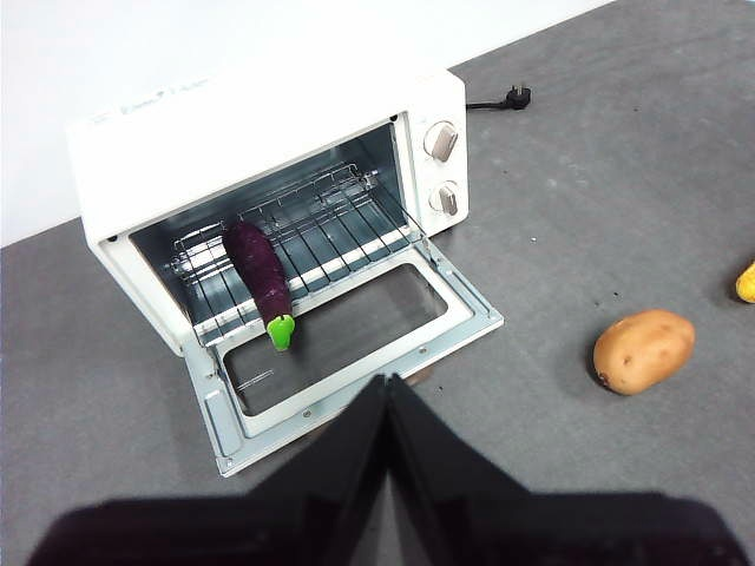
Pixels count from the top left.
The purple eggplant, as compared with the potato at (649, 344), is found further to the left in the image.
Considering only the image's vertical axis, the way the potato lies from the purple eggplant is down.
